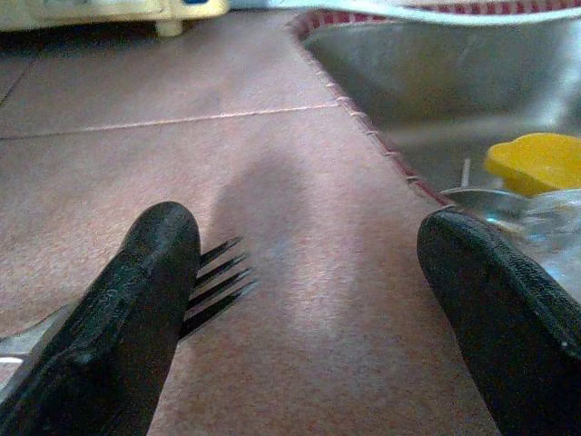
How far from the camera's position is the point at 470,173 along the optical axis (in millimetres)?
400

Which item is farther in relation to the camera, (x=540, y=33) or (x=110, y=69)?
(x=540, y=33)

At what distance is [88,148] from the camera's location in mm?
166

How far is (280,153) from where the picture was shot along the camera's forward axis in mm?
172

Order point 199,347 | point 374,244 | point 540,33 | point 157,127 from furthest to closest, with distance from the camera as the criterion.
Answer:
point 540,33 > point 157,127 > point 374,244 > point 199,347

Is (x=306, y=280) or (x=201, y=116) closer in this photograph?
(x=306, y=280)

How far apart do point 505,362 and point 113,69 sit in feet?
0.835

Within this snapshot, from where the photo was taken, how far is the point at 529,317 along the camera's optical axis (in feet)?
0.200

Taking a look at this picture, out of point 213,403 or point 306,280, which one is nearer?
point 213,403

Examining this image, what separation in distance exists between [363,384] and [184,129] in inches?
5.68

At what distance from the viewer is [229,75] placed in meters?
0.232

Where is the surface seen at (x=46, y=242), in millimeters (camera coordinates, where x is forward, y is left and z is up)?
(123, 85, -8)

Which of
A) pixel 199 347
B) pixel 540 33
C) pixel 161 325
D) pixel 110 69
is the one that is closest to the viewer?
pixel 161 325

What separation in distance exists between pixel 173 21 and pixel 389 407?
0.932ft

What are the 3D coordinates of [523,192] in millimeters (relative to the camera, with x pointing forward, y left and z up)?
(358, -226, 27)

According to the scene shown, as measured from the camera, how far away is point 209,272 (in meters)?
0.117

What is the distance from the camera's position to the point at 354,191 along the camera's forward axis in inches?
6.06

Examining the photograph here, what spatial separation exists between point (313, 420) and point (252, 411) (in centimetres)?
1.5

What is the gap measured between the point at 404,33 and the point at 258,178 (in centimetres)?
29.7

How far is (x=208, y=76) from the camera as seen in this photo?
0.229 meters

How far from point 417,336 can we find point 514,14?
422mm

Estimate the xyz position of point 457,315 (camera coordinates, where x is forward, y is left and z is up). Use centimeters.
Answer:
(8.4, -3.8, -2.2)

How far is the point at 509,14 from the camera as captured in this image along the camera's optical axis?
0.378m
